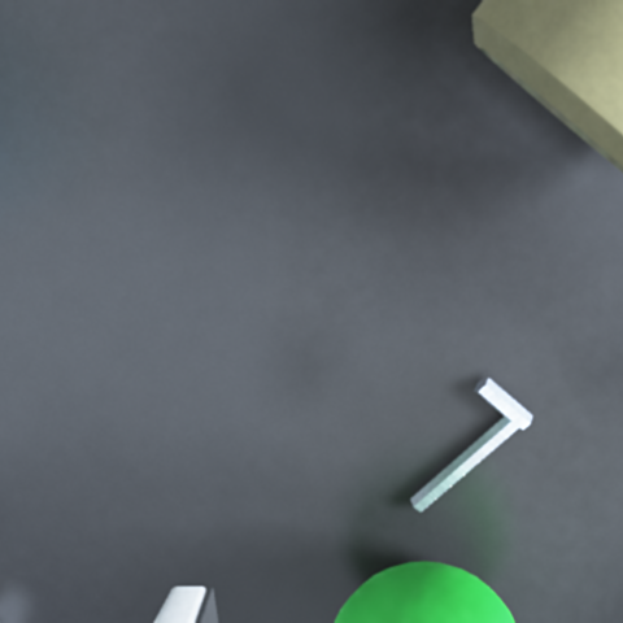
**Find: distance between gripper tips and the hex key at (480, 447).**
about 4.0 cm

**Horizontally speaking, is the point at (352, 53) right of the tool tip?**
no

